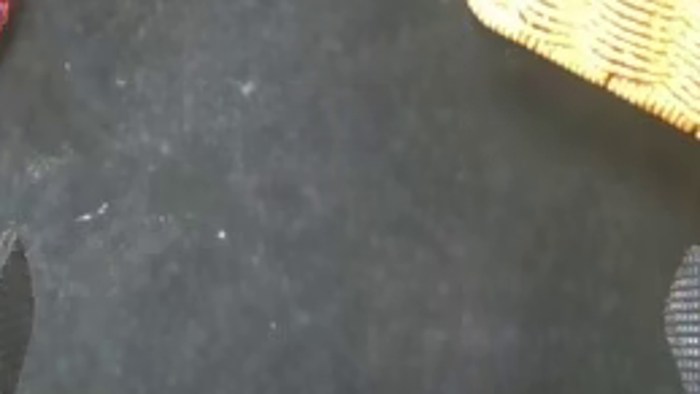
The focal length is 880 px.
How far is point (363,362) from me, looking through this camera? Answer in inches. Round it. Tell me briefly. The camera sees point (363,362) at a depth of 11 in.
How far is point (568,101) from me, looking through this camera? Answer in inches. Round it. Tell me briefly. The camera sees point (568,101) at a depth of 12 in.
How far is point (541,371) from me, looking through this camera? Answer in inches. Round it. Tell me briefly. The camera sees point (541,371) at a depth of 10 in.
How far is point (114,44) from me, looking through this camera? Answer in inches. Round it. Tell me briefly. The camera sees point (114,44) at a depth of 14 in.
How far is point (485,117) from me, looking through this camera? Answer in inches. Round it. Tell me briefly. The camera sees point (485,117) at a depth of 12 in.
